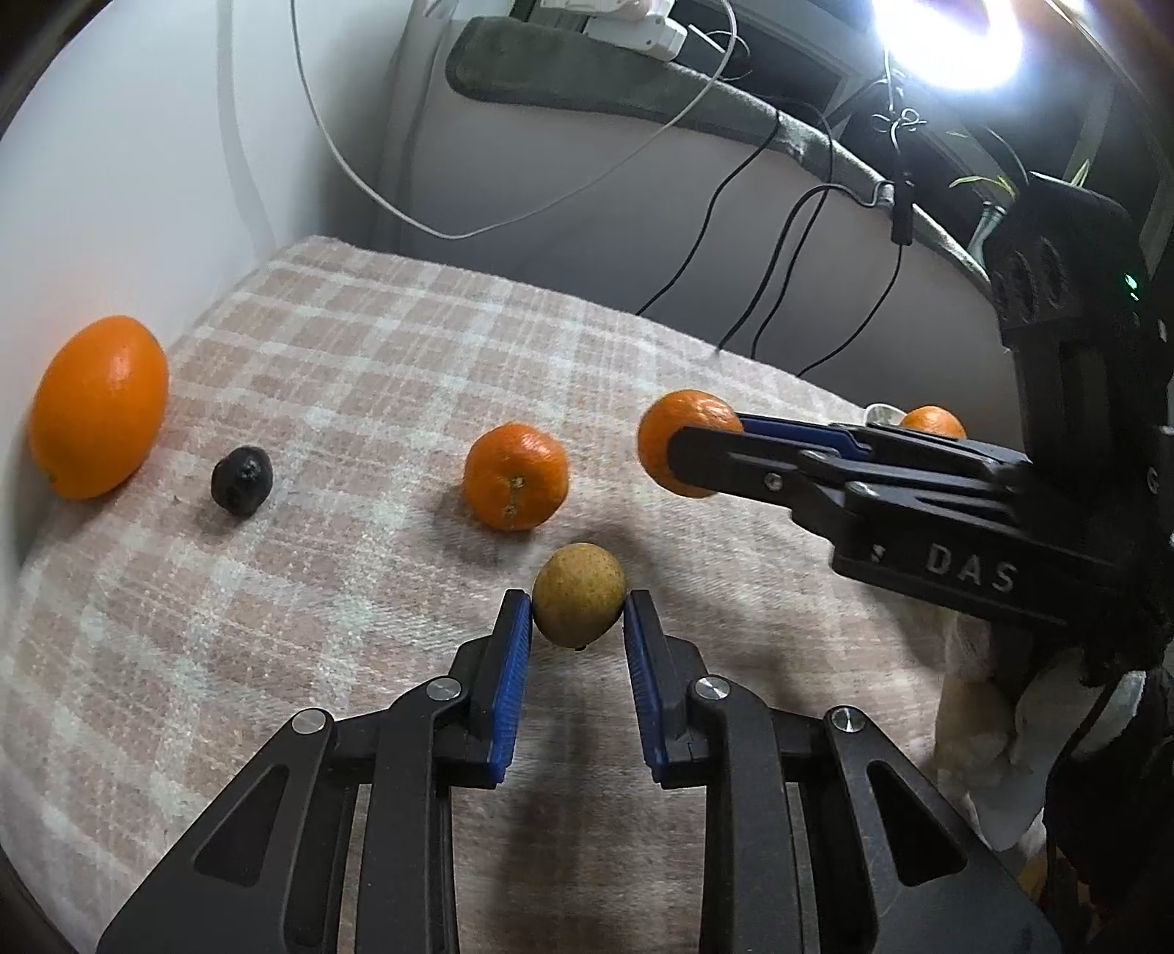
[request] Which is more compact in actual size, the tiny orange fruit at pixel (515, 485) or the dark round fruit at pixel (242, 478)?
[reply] dark round fruit
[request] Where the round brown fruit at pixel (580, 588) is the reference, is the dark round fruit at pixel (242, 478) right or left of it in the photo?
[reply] left
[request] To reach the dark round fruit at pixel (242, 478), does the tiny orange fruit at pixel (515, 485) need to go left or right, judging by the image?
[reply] left
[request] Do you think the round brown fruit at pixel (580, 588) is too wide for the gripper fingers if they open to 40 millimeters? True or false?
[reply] false
